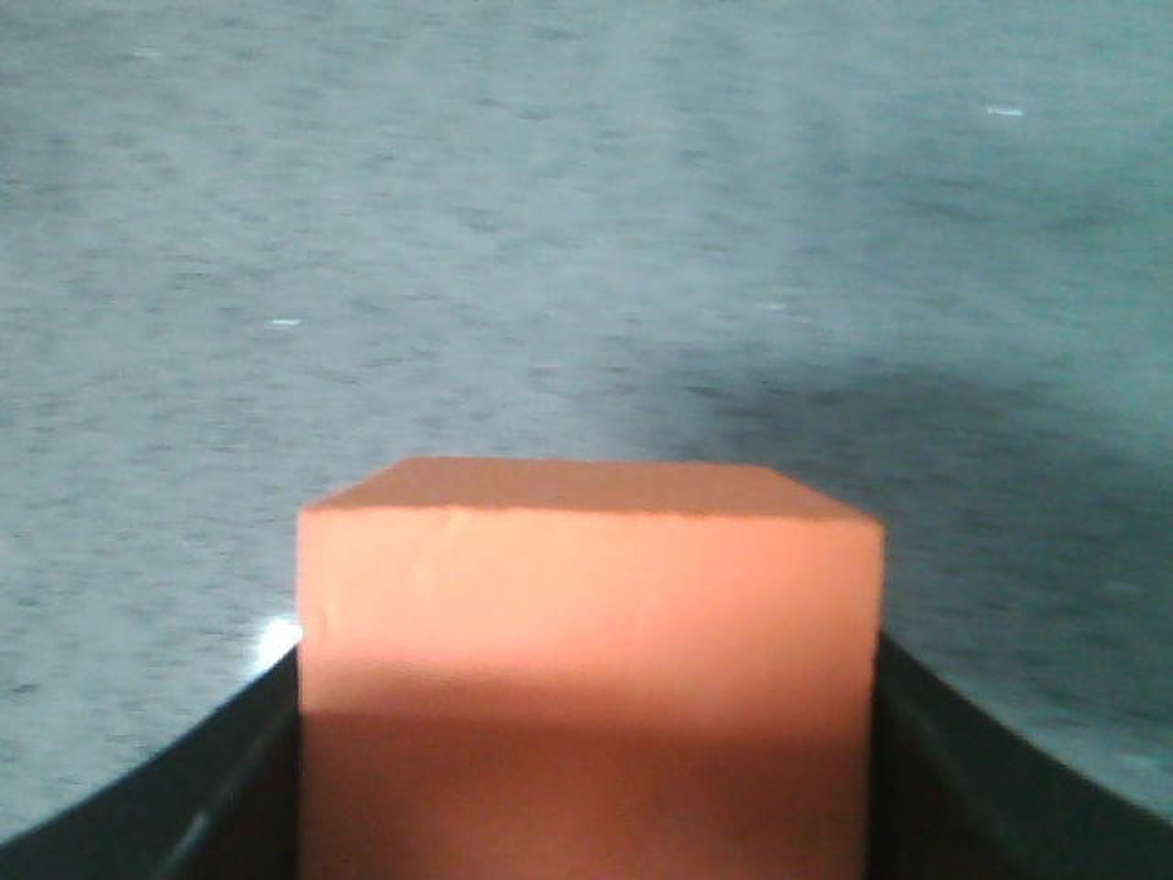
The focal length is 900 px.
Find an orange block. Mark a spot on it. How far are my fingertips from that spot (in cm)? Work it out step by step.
Where the fingertips would meet: pixel (603, 666), depth ≈ 11.7 cm
Orange block: pixel (580, 670), depth ≈ 9.1 cm
Forward = object depth - fingertip depth = 9.1 - 11.7 = -2.6 cm
Right of the fingertips ≈ -0.3 cm
Down from the fingertips ≈ -0.7 cm
Distance = sqrt(forward^2 + right^2 + down^2) = sqrt((-2.6)^2 + (-0.3)^2 + (-0.7)^2) = 2.7 cm
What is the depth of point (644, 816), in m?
0.091
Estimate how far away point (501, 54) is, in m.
0.256
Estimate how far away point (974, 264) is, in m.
0.228
